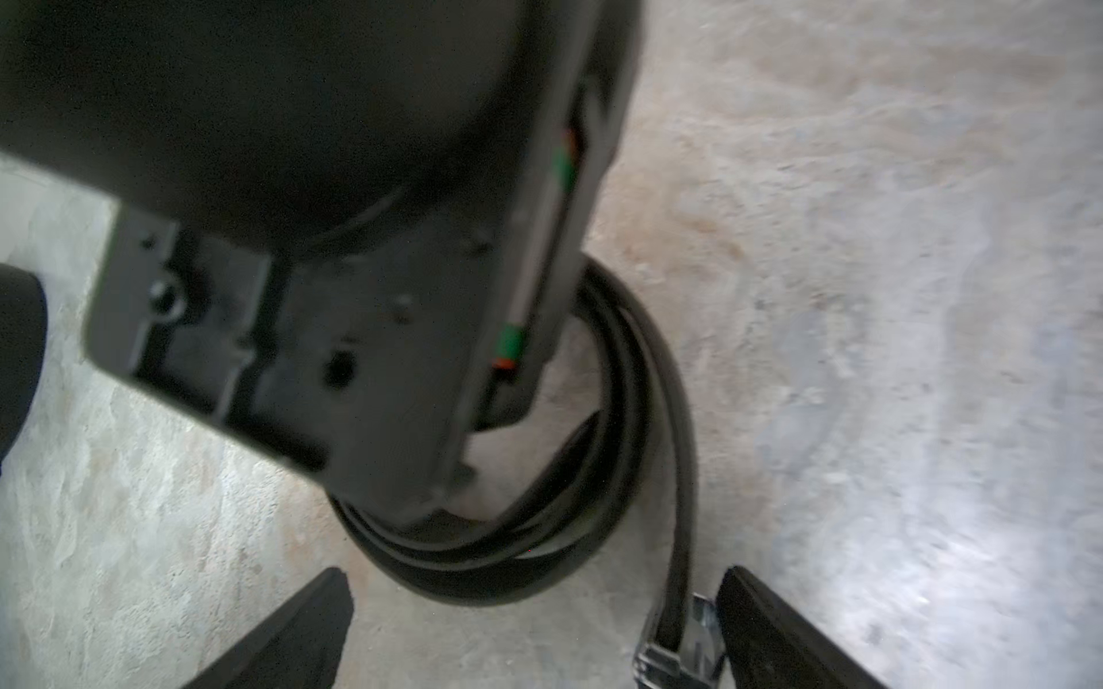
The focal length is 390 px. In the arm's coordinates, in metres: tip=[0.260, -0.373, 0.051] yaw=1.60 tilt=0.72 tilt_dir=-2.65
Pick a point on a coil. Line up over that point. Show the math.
Coil: pixel (526, 554)
Where the gripper would land: (574, 541)
Gap right in the picture: about -0.017 m
Gap up in the picture: about -0.006 m
Picture right, in the arm's axes = (cos(yaw), sin(yaw)) = (cos(1.60), sin(1.60)) = (-0.029, 1.000)
Picture up, in the arm's axes = (-sin(yaw), cos(yaw)) = (-1.000, -0.029)
Move = gap right * picture right + gap up * picture up = -0.017 * (-0.029, 1.000) + (-0.006) * (-1.000, -0.029) = (0.006, -0.017) m
New position = tip + move = (0.260, -0.373) + (0.006, -0.017) = (0.266, -0.390) m
Length of the move = sqrt(0.006^2 + (-0.017)^2) = 0.018 m
Lined up before moving (within 0.02 m)? 0.018 < 0.02, so yes
